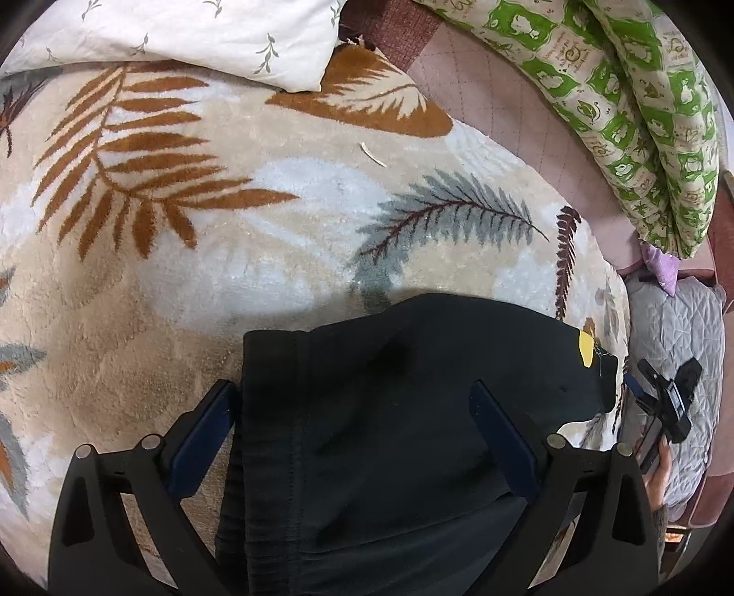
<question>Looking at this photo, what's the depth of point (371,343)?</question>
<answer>approx. 5.4 in</answer>
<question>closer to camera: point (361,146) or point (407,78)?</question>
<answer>point (361,146)</answer>
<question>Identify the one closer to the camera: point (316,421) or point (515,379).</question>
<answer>point (316,421)</answer>
